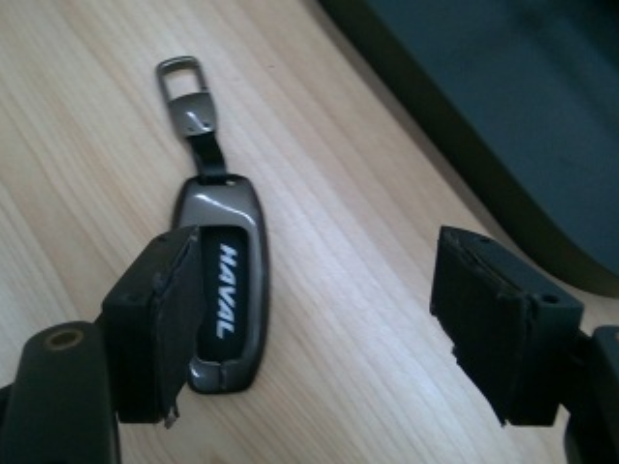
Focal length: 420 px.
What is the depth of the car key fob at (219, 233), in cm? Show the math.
True size ≈ 14.2 cm
Endpoints: (204, 78), (235, 391)
Size in pixels = √((235 - 204)² + (391 - 78)²) = 315 px
Depth = focal length × true size / size in pixels = 420 × 14.2 / 315 = 18.9 cm
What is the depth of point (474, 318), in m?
0.08
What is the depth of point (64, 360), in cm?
6.1
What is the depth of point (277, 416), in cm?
17.5
